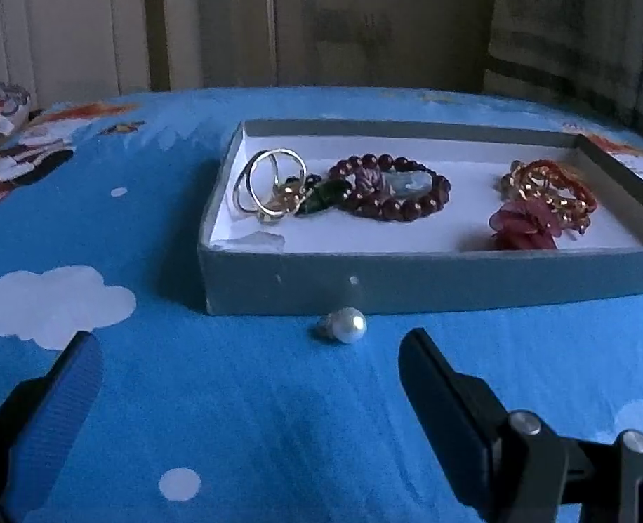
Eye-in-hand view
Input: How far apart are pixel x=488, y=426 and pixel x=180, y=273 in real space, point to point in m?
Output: 0.165 m.
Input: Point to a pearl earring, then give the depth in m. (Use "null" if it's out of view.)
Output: x=345, y=325, 0.169 m
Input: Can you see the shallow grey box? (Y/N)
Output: Y.
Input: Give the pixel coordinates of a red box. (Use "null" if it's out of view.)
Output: null
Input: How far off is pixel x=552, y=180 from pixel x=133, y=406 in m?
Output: 0.300 m.
